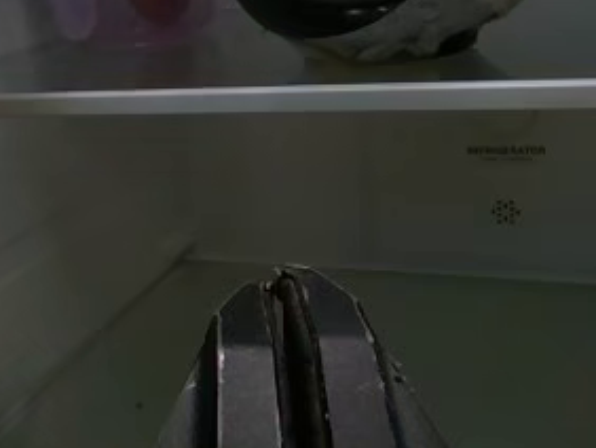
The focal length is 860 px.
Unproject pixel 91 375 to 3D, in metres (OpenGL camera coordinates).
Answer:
(-0.118, -0.085, -0.485)

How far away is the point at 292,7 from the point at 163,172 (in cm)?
28.2

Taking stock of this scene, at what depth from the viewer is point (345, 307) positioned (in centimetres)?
9.6

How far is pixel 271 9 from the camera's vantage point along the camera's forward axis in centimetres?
32.1

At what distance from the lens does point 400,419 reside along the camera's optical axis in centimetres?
8.4

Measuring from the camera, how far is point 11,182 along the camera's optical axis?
432 mm

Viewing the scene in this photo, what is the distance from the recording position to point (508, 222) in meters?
0.565

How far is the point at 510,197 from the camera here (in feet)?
1.828

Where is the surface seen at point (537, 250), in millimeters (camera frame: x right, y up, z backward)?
(151, -15, -565)

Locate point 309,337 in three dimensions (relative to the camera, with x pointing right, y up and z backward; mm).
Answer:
(1, -12, -91)

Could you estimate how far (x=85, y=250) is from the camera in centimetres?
49.6

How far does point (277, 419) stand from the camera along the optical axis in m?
0.082

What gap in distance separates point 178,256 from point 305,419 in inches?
20.86

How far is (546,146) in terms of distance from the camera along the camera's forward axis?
0.534 meters

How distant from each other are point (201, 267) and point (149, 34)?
0.202 metres
